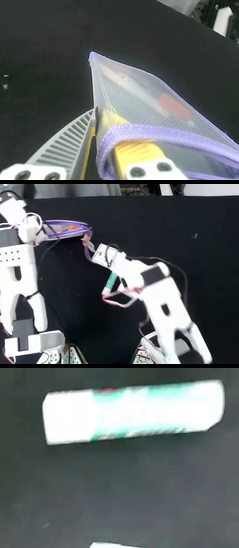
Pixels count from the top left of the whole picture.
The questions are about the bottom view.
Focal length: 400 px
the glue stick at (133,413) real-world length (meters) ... 0.09
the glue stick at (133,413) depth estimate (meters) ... 0.20
